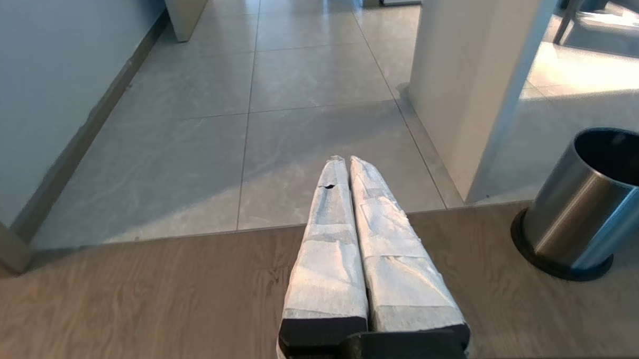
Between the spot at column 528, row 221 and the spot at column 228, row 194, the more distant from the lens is the spot at column 228, row 194.
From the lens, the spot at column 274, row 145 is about 125.0 cm away.
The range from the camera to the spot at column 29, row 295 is 83.9 cm.
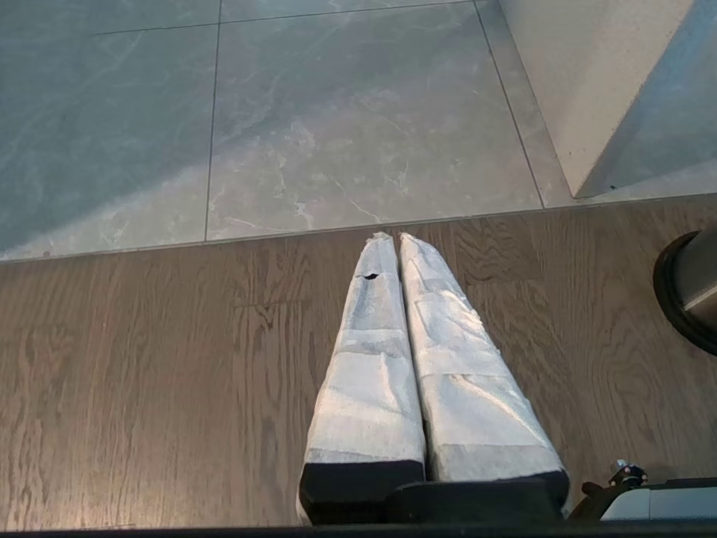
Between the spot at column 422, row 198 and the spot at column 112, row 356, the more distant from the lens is the spot at column 422, row 198.
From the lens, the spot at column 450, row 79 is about 104.0 cm away.
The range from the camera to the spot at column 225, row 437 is 69.3 cm.
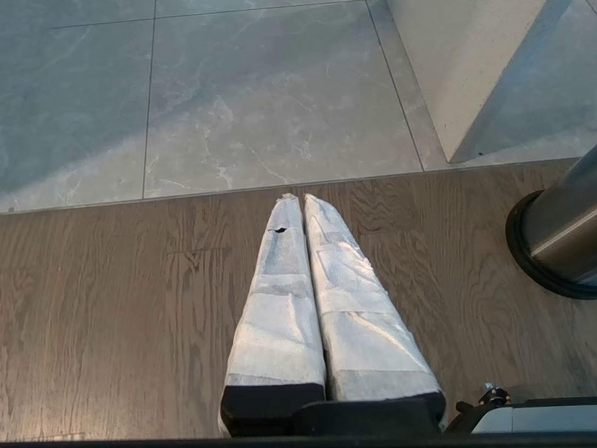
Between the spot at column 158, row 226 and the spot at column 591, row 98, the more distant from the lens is the spot at column 591, row 98.
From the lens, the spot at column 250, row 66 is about 104.4 cm away.
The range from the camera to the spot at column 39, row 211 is 80.7 cm.
